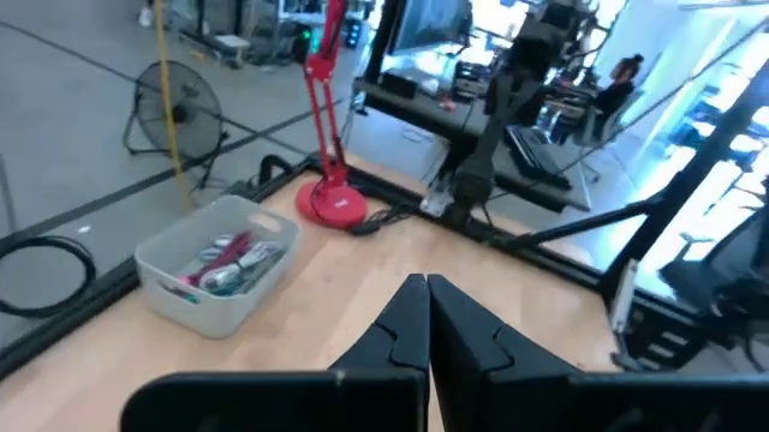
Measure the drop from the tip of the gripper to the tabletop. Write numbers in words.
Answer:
thirty-seven centimetres
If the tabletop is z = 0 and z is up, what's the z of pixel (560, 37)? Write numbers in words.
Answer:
forty-three centimetres
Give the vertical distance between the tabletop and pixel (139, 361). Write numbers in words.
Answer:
zero centimetres
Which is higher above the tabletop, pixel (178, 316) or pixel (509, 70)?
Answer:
pixel (509, 70)
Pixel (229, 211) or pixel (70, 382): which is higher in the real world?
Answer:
pixel (229, 211)
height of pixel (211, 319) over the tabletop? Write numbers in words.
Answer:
four centimetres
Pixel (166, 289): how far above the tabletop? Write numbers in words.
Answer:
six centimetres
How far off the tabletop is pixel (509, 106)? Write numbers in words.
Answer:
thirty-four centimetres
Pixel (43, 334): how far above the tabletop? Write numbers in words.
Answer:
two centimetres
